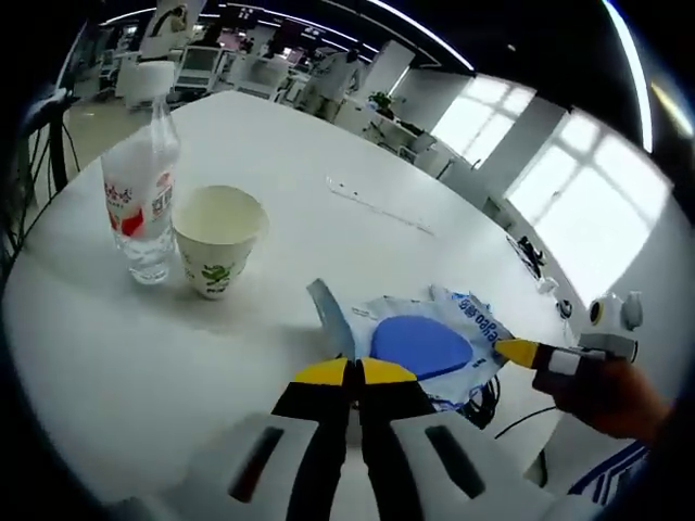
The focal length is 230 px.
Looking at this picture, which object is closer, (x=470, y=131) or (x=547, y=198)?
(x=547, y=198)

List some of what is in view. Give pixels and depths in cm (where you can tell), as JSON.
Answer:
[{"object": "black cable", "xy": [484, 404]}, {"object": "upright water bottle", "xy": [143, 178]}, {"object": "white table", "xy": [325, 227], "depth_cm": 33.5}, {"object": "paper cup", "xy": [218, 242]}, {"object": "clear plastic bag", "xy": [434, 338]}]

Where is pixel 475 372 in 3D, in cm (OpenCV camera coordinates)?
(11.2, 10.7, 17.4)

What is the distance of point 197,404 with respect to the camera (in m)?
0.12

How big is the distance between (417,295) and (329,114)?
2.77 m

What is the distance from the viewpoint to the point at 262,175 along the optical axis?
1.129 ft

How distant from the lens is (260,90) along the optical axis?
1.71 m

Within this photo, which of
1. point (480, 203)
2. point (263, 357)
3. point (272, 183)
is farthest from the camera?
point (480, 203)

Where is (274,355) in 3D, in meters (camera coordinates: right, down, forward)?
(-0.070, 0.084, 0.178)

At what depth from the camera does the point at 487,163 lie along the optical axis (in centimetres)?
277.4

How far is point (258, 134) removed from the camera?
0.45m

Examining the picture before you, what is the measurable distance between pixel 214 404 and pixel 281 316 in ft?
0.35

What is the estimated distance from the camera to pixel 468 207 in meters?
1.06

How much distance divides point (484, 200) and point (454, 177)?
33.3 centimetres

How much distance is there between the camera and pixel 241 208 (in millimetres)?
170

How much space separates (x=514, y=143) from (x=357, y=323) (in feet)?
11.51

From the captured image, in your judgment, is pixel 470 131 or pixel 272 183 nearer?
pixel 272 183

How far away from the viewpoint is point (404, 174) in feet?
2.58
